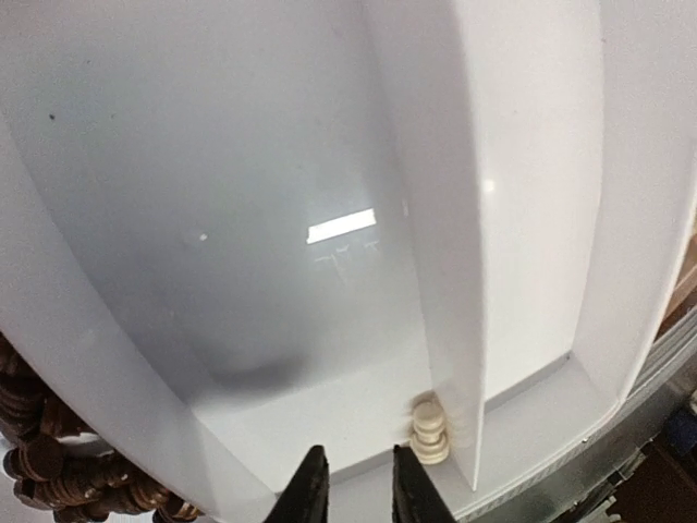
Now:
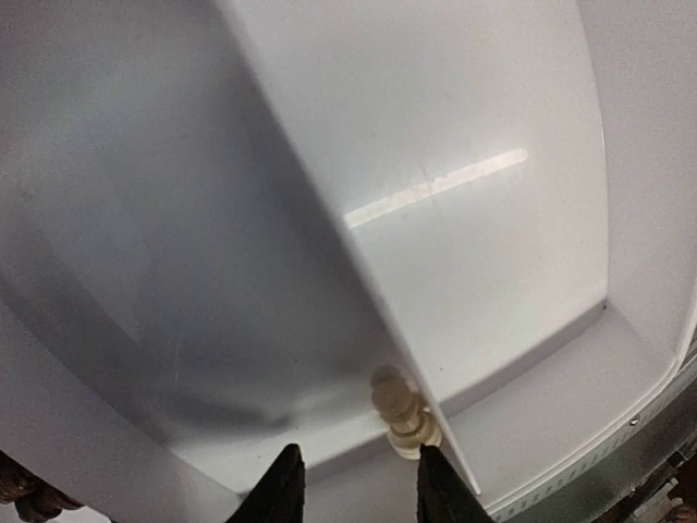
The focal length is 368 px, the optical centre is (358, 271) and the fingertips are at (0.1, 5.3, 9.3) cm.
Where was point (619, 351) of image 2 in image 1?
[575, 390]
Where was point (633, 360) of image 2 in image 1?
[588, 398]
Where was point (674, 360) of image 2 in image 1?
[617, 401]
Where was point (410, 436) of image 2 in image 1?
[432, 445]
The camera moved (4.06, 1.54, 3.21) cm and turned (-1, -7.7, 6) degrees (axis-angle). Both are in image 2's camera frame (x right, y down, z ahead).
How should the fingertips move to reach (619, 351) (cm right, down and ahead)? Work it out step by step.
Same point in image 1: (575, 390)
Lens distortion: too large to triangulate
Estimated depth ~ 10.8 cm
Right of the camera ~ 9.4 cm
Down from the camera ~ 2.9 cm
Offset = (right, down, depth) - fingertips = (9.4, 2.9, 10.8) - (0.1, 5.3, 9.3) = (9.3, -2.4, 1.5) cm
Would closing now pinch that exact spot? no
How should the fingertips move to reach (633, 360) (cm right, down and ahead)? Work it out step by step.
Same point in image 1: (588, 398)
Lens distortion: too large to triangulate
Estimated depth ~ 10.3 cm
Right of the camera ~ 9.8 cm
Down from the camera ~ 3.1 cm
Offset = (right, down, depth) - fingertips = (9.8, 3.1, 10.3) - (0.1, 5.3, 9.3) = (9.7, -2.2, 1.0) cm
Would closing now pinch that exact spot? no
